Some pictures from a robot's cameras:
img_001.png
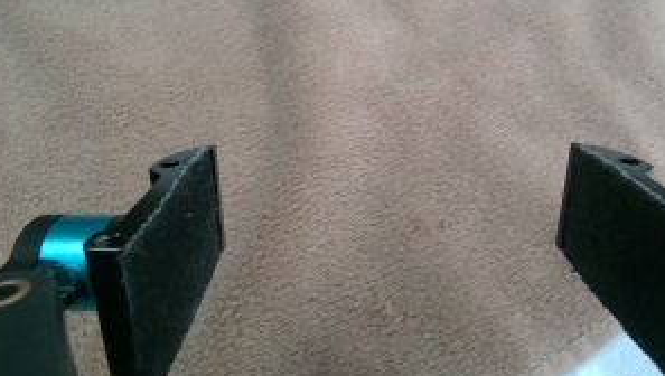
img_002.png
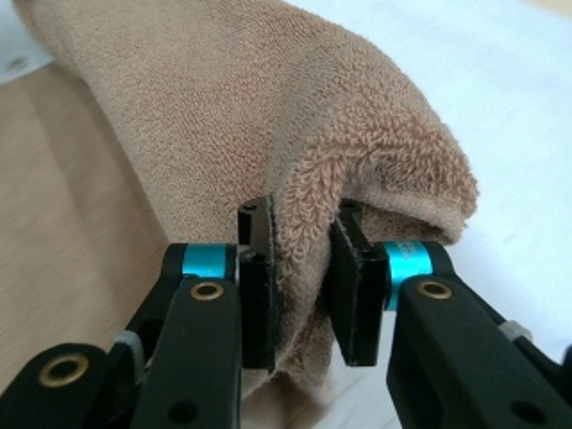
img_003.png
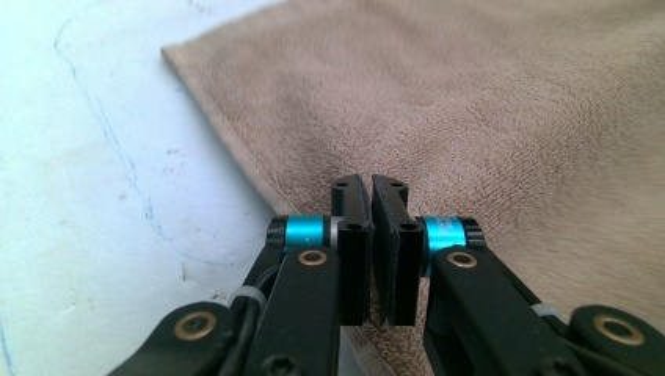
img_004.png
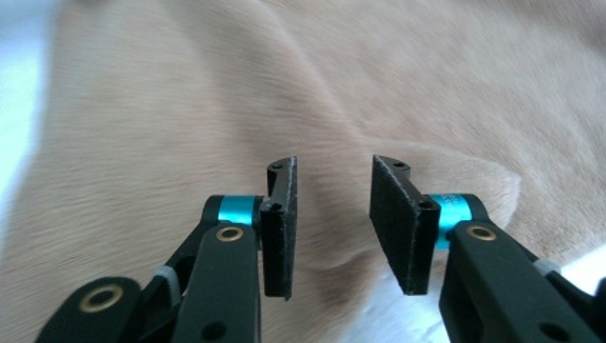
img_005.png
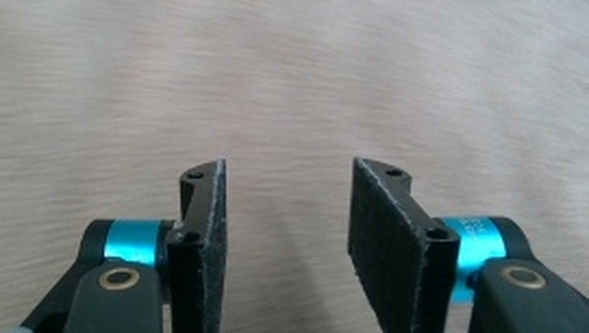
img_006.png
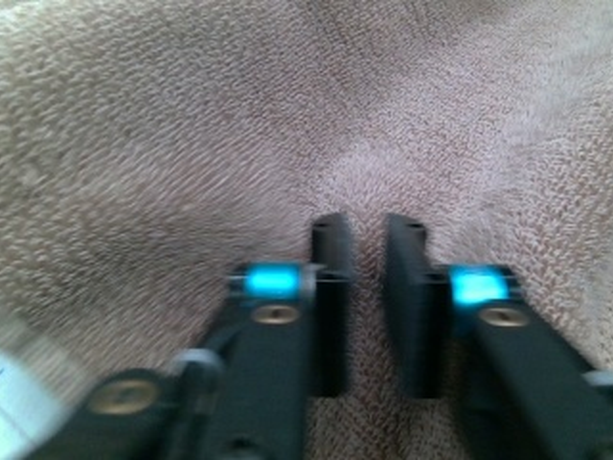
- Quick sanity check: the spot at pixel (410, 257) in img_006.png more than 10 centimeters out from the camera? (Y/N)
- N
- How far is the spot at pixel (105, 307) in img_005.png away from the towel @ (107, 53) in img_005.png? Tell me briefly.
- I'd say 12.9 centimeters.
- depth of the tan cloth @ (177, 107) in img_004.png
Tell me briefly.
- Estimated at 22.5 centimeters.
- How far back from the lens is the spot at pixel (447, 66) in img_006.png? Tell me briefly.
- It's roughly 16.1 centimeters from the lens.
